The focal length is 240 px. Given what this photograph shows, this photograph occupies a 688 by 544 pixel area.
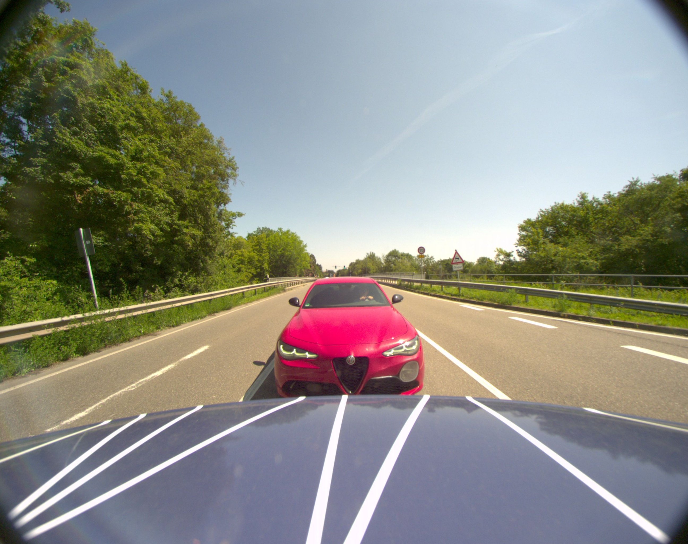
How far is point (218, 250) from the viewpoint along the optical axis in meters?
15.4

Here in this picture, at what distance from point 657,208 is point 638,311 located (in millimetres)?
21837

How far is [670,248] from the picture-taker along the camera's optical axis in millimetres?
14947

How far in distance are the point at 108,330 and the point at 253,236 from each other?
6700 cm

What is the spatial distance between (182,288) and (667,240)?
96.8ft

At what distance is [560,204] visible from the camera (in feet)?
87.6

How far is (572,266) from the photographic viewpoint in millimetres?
20000

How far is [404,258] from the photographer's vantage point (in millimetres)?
68012

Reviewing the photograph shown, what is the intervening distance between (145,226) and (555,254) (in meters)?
28.8

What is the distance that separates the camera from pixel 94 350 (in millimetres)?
5108

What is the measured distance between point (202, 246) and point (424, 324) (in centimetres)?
1430

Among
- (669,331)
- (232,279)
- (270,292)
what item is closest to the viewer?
(669,331)

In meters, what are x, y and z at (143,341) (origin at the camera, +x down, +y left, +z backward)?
(1.76, 5.30, -6.36)

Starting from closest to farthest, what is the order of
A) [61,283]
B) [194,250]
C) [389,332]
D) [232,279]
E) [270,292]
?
[389,332]
[61,283]
[194,250]
[232,279]
[270,292]

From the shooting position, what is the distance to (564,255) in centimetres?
2037

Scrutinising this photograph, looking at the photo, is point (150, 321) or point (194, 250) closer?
point (150, 321)

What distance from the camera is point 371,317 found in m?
3.77

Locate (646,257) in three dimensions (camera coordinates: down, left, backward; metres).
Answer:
(-1.11, -19.77, -15.88)

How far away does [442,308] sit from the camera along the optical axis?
10458mm

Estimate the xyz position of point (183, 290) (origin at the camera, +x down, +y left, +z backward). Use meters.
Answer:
(0.86, 9.10, -13.57)

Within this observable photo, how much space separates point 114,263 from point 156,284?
3.25m

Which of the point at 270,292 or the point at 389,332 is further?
the point at 270,292

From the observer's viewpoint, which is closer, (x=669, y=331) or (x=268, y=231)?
(x=669, y=331)
